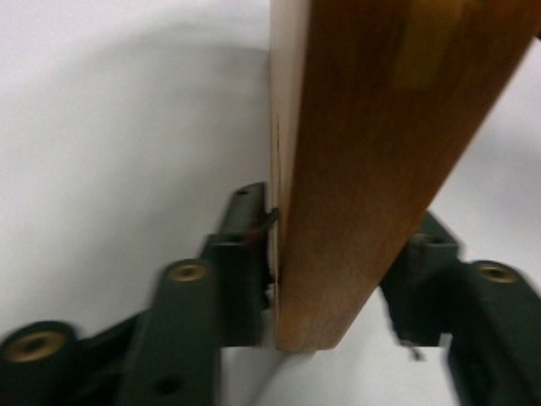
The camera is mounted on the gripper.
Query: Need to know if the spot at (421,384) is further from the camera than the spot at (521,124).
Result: no
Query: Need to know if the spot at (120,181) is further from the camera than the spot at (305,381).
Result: yes
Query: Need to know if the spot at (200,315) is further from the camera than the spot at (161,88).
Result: no
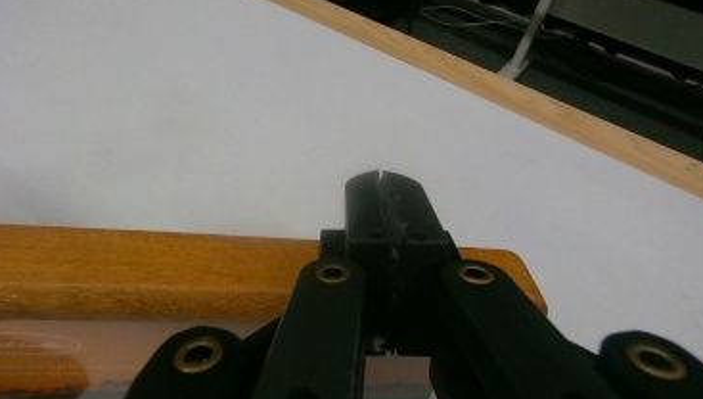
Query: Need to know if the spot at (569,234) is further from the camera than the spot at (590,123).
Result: no
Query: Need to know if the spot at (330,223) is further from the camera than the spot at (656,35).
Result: no
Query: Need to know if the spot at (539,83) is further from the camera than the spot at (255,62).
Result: yes
